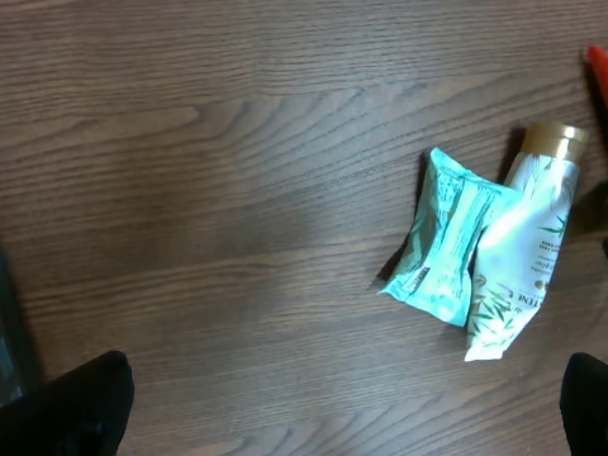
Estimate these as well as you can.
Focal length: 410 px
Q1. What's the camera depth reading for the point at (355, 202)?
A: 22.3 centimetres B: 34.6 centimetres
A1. B

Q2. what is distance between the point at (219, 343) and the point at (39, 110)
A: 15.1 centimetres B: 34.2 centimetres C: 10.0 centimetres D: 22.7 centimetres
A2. D

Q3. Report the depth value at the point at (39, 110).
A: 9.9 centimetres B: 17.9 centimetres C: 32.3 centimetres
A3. C

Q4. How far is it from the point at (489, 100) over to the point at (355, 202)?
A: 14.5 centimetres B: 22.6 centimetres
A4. A

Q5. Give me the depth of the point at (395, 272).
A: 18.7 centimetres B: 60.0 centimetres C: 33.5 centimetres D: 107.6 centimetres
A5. C

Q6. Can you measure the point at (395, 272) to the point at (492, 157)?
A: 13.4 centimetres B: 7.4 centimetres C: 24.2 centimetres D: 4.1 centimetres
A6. A

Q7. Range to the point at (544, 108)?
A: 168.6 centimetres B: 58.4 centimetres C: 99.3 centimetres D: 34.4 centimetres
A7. D

